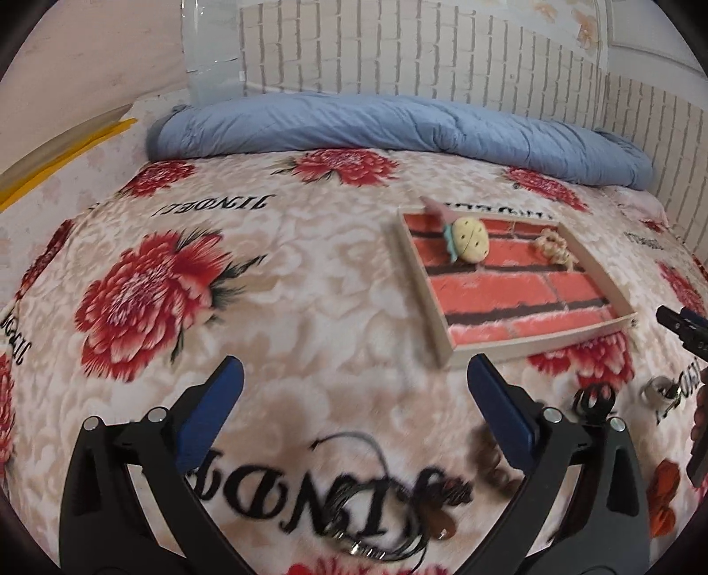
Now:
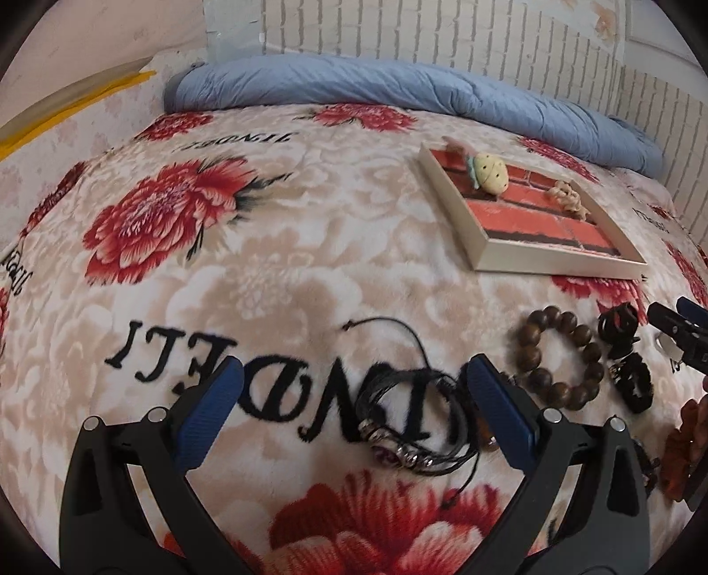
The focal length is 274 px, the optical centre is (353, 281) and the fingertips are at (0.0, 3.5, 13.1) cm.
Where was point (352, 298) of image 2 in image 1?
[320, 412]
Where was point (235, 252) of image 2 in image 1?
[213, 358]
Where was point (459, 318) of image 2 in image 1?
[423, 425]
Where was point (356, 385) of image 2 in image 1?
[324, 493]
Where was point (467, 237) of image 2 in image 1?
[437, 333]
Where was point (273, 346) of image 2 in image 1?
[254, 456]
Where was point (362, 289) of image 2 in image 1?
[329, 402]
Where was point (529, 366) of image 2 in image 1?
[489, 464]
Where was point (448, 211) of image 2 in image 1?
[421, 298]
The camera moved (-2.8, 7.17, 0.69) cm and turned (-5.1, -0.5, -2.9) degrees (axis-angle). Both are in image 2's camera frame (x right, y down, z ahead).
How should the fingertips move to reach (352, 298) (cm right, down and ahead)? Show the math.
Same point in image 1: (320, 412)
Lens distortion: too large to triangulate
Estimated depth: about 20.0 cm
Right of the camera = (x - centre x) * depth / focal length = (352 - 353) * 20.0 / 274 = -0.1 cm
Down from the camera = (y - centre y) * depth / focal length = (298 - 281) * 20.0 / 274 = 1.2 cm
From the fingertips = (right, down, depth) - fingertips = (-0.1, 1.2, 20.0) - (0.0, 3.5, 13.1) = (-0.1, -2.3, 6.9) cm
Would the fingertips close on that exact spot? no
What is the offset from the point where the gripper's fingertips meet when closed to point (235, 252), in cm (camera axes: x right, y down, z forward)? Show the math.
Same point in image 1: (213, 358)
Lens distortion: too large to triangulate
Estimated depth: about 22.4 cm
Right of the camera: about -10.4 cm
Down from the camera: about -2.5 cm
From the fingertips = (right, down, depth) - fingertips = (-10.4, -2.5, 22.4) - (0.0, 3.5, 13.1) = (-10.4, -6.0, 9.3) cm
Would the fingertips close on that exact spot? no
